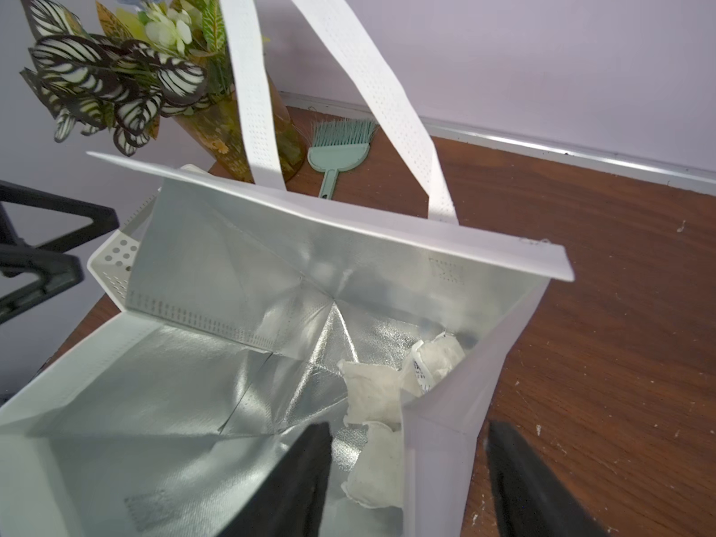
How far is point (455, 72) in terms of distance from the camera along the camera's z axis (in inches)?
17.50

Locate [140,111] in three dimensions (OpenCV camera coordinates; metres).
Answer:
(-0.244, -0.166, 0.373)

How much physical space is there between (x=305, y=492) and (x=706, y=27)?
48.0 centimetres

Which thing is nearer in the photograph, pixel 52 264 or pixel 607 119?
pixel 52 264

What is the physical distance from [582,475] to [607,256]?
0.241m

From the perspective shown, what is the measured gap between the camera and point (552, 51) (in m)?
0.347

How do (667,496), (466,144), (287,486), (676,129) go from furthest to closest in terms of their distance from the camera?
(466,144) → (676,129) → (667,496) → (287,486)

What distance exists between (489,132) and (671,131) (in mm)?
236

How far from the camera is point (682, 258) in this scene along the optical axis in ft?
1.048

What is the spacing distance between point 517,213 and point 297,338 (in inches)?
13.66

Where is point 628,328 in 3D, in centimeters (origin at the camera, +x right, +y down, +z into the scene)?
(30.8, 6.4, 30.8)

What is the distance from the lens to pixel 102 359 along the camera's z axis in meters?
0.200

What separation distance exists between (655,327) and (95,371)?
0.499 m

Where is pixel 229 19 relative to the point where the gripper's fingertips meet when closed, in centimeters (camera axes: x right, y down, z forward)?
(-7.3, -16.4, 6.0)

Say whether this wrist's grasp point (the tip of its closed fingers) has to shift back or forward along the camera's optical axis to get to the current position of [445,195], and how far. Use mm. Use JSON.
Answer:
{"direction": "forward", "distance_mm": 51}

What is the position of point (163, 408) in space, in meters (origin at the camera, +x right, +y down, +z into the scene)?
(-0.147, 0.100, 0.250)

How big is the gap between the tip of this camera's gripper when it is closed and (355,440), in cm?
28.2

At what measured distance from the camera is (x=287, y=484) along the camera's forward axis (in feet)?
0.225

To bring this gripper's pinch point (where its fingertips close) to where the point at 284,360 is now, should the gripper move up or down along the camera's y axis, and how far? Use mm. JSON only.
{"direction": "down", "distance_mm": 54}

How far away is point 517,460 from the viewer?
71 mm

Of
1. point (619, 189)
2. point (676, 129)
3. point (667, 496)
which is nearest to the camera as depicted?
point (667, 496)

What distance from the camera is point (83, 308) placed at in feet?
2.018

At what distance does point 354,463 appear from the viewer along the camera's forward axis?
0.327m

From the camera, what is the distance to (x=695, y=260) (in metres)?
0.314

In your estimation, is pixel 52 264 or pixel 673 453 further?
pixel 673 453

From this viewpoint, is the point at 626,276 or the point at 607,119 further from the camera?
the point at 607,119

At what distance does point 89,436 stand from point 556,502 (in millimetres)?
263
